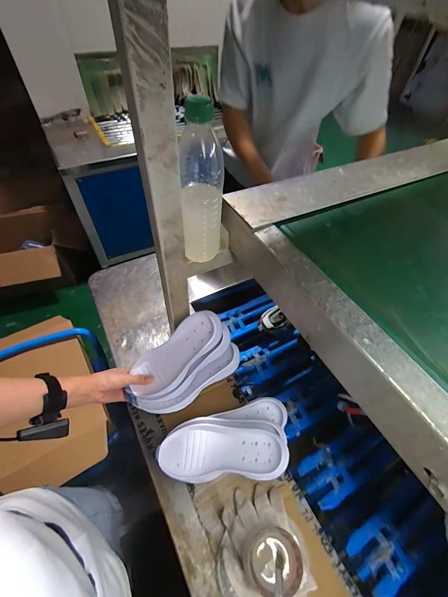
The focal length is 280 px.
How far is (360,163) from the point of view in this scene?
1.721ft

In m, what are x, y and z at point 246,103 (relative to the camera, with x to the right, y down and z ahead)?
(0.069, -0.608, 0.860)

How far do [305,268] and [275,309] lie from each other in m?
0.421

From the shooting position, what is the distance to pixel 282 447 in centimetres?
45.8

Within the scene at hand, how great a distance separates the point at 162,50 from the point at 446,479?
1.539ft

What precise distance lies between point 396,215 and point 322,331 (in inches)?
9.94

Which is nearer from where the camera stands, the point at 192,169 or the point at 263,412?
the point at 192,169

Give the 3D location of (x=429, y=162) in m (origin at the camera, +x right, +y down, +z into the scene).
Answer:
(0.415, -0.274, 0.557)

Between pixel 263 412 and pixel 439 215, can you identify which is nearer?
pixel 439 215

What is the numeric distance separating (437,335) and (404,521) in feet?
1.537

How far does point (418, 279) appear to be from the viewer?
0.360m

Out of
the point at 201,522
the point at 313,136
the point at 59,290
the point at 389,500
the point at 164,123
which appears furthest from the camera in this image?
the point at 59,290

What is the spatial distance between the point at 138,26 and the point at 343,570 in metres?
0.760

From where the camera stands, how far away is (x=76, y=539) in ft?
1.117

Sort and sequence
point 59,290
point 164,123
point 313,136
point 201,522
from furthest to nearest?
1. point 59,290
2. point 313,136
3. point 201,522
4. point 164,123

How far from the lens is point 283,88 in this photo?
801 mm

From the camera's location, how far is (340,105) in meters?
0.794

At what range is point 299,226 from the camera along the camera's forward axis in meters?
0.410

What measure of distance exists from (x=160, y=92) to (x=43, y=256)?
1611 millimetres

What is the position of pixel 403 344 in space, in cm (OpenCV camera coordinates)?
(19.1, 4.9, 29.4)

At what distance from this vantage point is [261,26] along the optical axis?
0.691m

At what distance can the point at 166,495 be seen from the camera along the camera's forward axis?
1.685ft

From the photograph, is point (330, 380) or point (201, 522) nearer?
point (201, 522)
